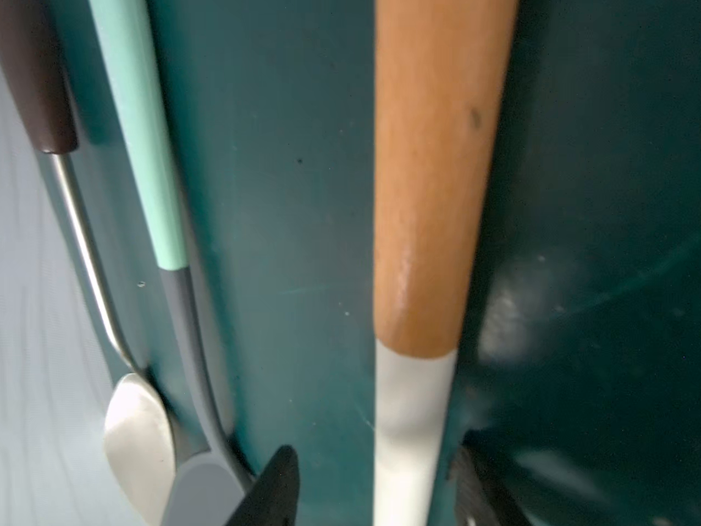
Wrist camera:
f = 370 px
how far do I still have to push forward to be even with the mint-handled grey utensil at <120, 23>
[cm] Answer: 6.4cm
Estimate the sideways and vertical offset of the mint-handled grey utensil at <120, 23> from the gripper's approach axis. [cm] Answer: left by 7.5cm and up by 9.7cm
